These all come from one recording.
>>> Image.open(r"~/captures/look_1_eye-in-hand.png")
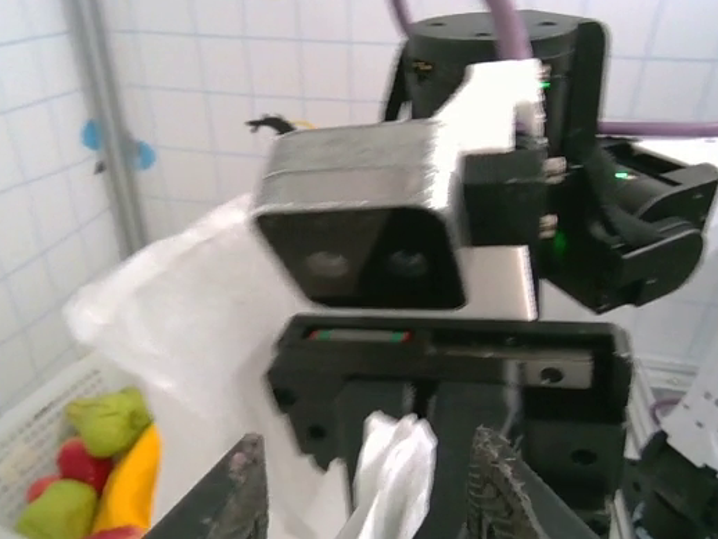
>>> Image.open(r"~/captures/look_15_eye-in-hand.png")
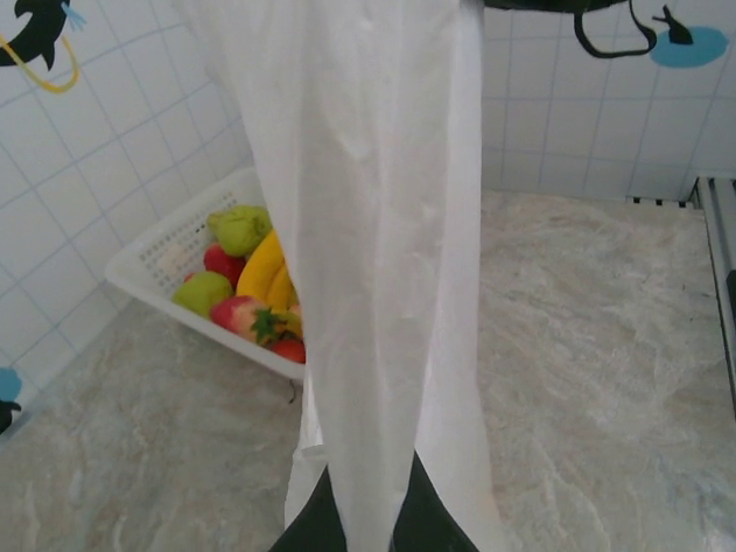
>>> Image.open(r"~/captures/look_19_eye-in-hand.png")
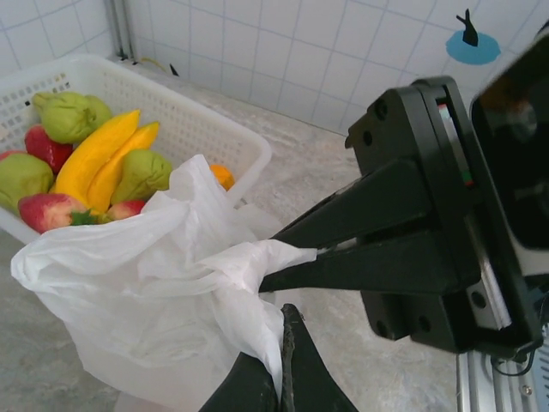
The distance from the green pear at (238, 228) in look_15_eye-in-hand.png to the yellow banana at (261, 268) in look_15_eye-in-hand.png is 6.5 centimeters.
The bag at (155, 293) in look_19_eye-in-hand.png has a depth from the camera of 11.7 centimeters.
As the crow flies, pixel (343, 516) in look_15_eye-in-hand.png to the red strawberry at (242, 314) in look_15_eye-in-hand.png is 40.7 centimeters.
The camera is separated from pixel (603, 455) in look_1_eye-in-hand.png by 14.7 centimeters.
